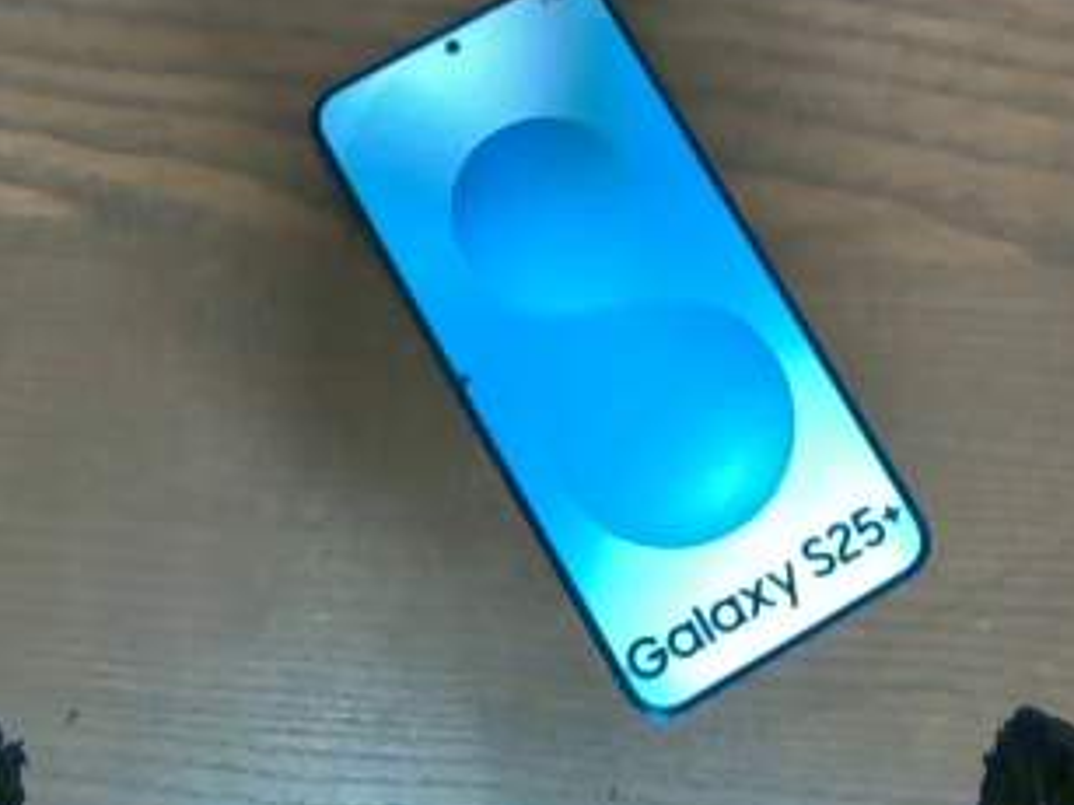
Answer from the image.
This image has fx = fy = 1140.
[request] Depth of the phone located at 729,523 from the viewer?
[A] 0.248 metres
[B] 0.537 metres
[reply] [A] 0.248 metres
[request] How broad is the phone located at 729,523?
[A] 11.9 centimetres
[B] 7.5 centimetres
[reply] [B] 7.5 centimetres
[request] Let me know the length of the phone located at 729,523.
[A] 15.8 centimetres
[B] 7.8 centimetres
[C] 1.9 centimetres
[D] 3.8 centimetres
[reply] [A] 15.8 centimetres
